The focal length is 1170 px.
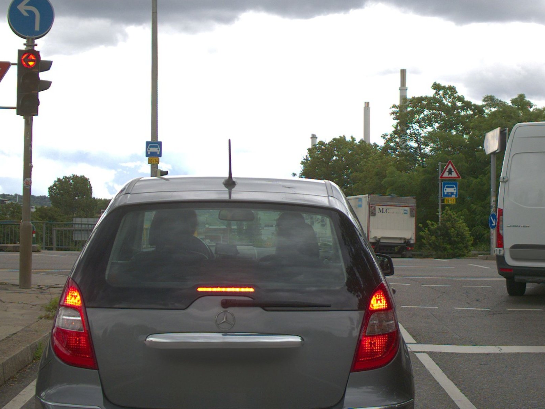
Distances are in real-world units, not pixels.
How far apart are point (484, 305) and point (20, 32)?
7.27 metres

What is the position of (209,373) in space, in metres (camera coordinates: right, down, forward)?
(-0.27, 0.73, 5.07)

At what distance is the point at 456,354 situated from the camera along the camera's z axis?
11.1m

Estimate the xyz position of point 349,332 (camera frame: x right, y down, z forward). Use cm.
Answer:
(34, 56, 510)

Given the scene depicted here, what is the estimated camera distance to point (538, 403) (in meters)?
8.48

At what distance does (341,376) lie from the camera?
201 inches

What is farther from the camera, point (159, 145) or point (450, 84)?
point (450, 84)

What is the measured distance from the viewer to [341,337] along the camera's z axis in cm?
510

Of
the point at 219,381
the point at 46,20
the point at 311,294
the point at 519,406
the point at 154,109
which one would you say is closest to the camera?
the point at 219,381

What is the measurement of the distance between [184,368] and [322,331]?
0.62m

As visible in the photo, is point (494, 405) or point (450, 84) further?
point (450, 84)

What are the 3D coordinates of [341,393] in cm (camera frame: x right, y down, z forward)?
(30, 82, 507)

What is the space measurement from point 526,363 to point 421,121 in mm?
62385

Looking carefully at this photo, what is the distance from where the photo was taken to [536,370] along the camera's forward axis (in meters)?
10.0

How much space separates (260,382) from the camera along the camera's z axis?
5.05 metres

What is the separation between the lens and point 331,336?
5.06m

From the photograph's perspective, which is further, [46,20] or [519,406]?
[46,20]

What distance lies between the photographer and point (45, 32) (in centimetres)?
1535

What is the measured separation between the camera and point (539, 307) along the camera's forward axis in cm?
1624

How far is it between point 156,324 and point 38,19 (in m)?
11.0

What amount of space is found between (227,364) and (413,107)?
2836 inches

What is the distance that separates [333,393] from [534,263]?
37.8 ft

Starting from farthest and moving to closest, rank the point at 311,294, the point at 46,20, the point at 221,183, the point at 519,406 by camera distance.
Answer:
the point at 46,20 → the point at 519,406 → the point at 221,183 → the point at 311,294
